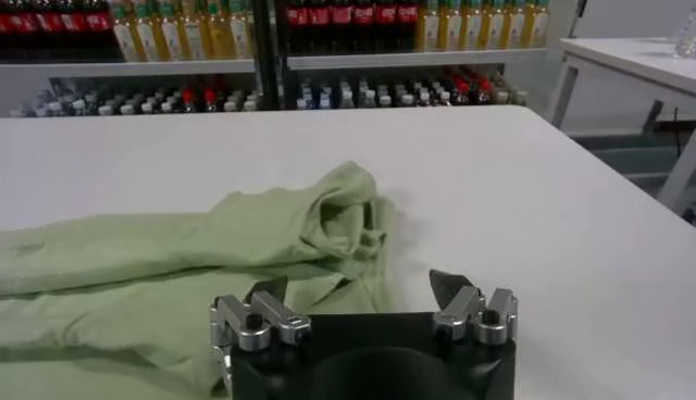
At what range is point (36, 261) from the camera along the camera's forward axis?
0.272 metres

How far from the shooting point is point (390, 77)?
1465 millimetres

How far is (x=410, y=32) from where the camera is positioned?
120.5 centimetres

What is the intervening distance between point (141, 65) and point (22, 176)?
0.906 m

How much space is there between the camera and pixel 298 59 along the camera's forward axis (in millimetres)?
1169

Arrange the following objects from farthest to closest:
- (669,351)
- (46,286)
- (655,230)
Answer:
(655,230), (46,286), (669,351)

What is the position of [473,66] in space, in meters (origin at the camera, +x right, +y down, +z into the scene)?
(0.494, -0.558, 1.459)

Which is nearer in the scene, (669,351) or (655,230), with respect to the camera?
(669,351)

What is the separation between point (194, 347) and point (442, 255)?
0.190m

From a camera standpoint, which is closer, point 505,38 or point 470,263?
point 470,263

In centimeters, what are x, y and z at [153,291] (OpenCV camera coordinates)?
(-14.3, 6.3, 25.9)

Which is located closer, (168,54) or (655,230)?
(655,230)

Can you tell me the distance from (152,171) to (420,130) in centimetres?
34.3

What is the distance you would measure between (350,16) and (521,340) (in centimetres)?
116.6

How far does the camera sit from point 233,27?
1.147 m

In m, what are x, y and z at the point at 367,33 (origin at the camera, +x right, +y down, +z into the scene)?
(0.050, -0.568, 1.193)

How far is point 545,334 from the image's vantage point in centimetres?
23.0

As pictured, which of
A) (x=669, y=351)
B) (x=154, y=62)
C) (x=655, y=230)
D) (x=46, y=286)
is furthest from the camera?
(x=154, y=62)

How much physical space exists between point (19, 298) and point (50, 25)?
1257mm

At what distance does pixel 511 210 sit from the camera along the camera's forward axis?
1.132 feet

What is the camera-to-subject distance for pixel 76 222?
1.042ft

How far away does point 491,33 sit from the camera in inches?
47.13

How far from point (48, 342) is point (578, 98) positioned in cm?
242.4
